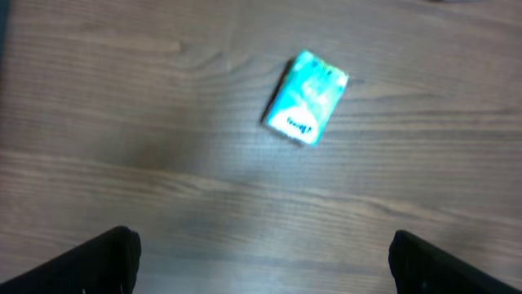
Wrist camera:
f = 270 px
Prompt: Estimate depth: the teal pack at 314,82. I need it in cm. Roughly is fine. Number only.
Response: 24

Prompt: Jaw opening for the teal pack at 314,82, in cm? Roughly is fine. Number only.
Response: 5

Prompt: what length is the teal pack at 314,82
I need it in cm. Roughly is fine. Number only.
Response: 7

